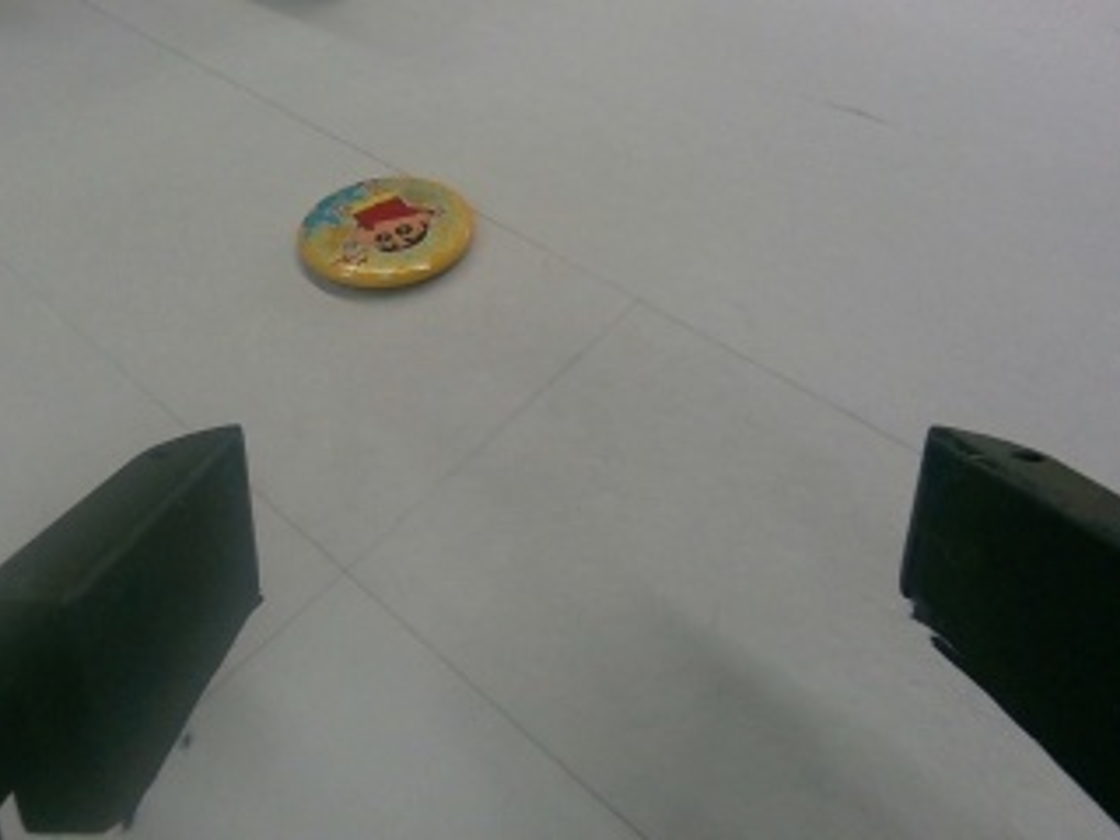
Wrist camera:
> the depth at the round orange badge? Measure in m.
0.19 m
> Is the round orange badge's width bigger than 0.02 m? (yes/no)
Yes
